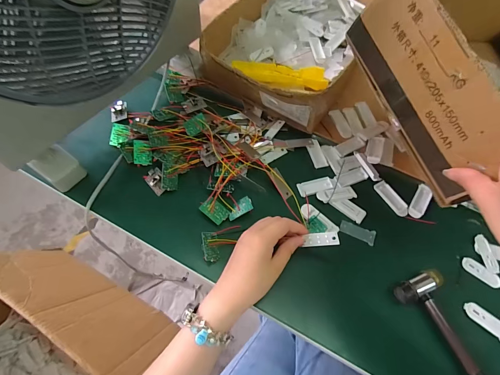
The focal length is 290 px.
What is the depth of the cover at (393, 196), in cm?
43.2
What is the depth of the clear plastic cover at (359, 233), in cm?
40.2
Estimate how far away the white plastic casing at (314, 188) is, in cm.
42.9
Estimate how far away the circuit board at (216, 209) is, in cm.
39.4
